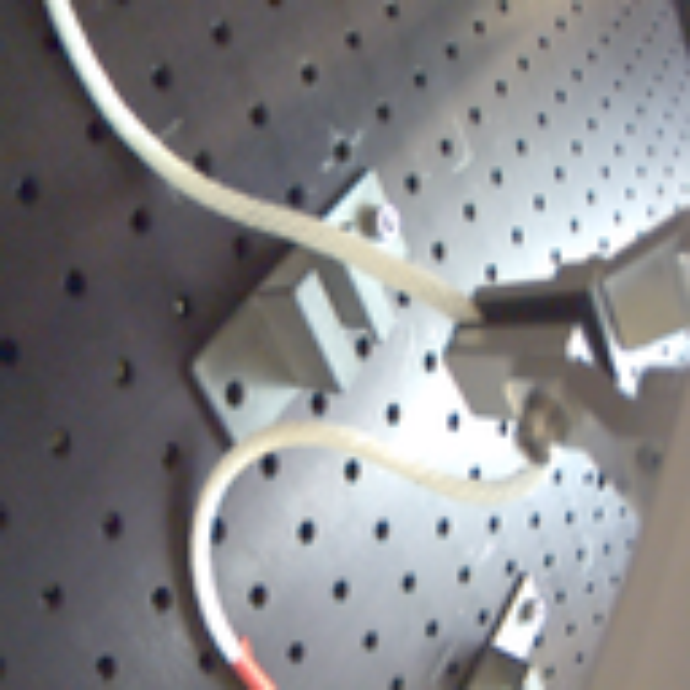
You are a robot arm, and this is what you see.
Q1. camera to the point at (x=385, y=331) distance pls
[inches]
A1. 7.2 in

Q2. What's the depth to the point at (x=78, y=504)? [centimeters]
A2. 15.2 cm

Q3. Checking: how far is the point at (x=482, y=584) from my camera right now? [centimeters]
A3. 26.0 cm

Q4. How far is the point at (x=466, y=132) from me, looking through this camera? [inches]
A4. 9.7 in

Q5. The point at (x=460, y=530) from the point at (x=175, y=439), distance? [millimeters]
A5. 137 mm

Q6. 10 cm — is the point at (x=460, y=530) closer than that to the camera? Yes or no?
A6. no

